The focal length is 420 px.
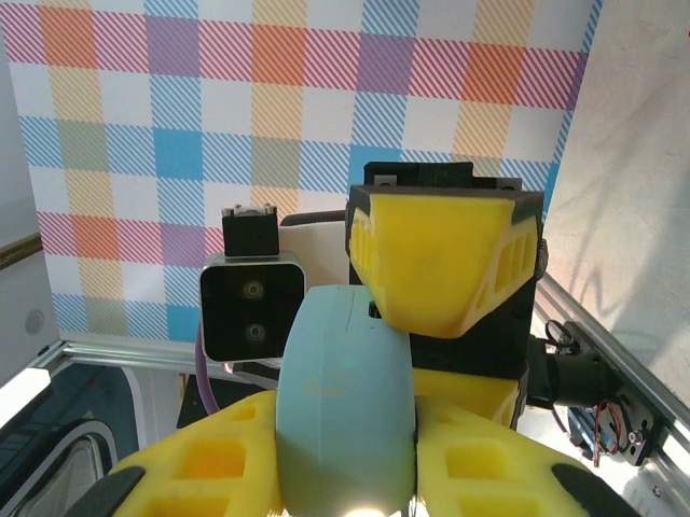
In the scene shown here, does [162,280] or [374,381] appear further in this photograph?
[162,280]

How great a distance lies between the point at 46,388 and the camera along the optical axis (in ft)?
2.560

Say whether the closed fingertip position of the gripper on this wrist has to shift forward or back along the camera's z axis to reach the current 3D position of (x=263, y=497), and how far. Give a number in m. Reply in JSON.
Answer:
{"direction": "back", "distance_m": 0.026}

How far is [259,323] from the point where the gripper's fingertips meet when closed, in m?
0.084

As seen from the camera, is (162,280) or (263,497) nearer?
(263,497)

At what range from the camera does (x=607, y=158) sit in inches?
21.47

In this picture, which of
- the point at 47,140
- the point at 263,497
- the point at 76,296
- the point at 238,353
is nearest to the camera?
the point at 263,497

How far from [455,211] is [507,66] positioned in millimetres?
712

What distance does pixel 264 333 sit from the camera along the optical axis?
0.559 ft

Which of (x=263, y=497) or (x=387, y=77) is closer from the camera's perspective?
(x=263, y=497)

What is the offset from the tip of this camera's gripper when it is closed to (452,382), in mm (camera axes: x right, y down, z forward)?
(39, 9, 59)

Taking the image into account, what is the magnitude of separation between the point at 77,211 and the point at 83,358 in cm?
31.6

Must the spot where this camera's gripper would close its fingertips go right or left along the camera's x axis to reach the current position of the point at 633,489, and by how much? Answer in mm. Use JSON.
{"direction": "right", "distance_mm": 38}

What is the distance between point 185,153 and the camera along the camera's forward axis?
0.754m

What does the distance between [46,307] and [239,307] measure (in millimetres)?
2898

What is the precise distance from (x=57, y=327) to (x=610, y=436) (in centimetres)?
101.5

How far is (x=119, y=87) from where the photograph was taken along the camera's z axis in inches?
28.30

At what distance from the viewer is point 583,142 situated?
1.986 ft

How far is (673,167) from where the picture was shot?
1.421ft

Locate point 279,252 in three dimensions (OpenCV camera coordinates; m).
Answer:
(-0.025, -0.003, 0.178)

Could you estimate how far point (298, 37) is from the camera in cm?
67.7

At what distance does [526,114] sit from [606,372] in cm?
43.0

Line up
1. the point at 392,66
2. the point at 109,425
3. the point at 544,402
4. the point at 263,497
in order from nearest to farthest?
the point at 263,497 < the point at 544,402 < the point at 392,66 < the point at 109,425

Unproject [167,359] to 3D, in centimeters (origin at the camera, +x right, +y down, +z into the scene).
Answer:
(-35.9, 20.7, 87.8)

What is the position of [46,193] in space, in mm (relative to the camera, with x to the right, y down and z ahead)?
(-556, -127, 796)

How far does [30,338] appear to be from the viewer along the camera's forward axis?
2.402 metres

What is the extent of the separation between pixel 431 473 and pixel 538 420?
710 mm
